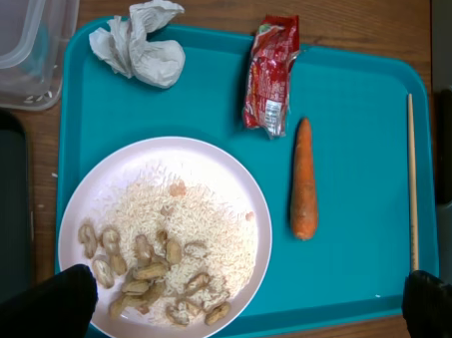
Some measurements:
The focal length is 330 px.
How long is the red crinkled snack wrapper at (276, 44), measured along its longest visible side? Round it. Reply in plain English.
I'd put the red crinkled snack wrapper at (276, 44) at 5 inches.

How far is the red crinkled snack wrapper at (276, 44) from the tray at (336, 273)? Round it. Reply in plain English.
About 10 inches, straight-line.

